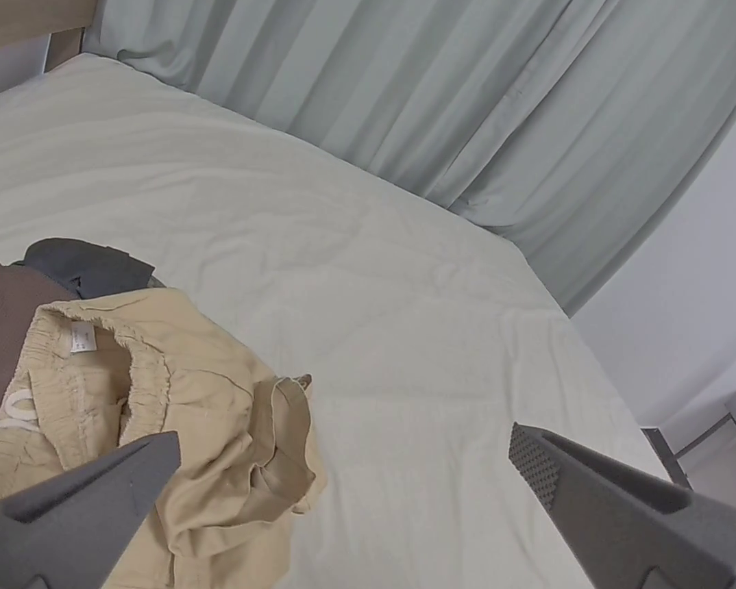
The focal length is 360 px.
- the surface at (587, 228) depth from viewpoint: 1715 mm
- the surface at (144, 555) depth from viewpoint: 206 mm
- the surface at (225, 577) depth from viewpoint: 231 mm
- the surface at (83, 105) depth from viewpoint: 561 mm
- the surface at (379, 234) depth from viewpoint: 918 mm
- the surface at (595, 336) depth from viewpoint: 2003 mm
